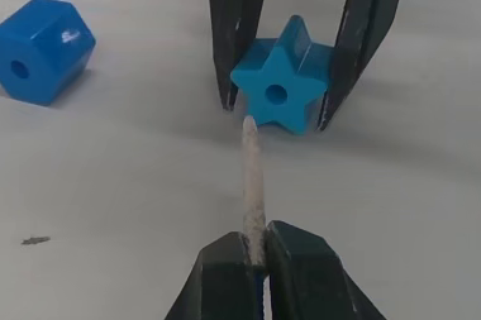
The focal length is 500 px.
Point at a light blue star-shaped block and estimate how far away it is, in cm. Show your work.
Position in the image: (281, 73)
Edge pixels: (252, 114), (322, 44)
Size in the image = sqrt((322 - 252)**2 + (114 - 44)**2) = 99 px
Actual size ~ 3.5 cm
Distance from the camera = focal length * actual size / size in the image = 500 * 3.5 / 99 = 17.7 cm
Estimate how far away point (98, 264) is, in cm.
13.1
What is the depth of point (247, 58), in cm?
17.1
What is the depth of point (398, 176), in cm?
15.9
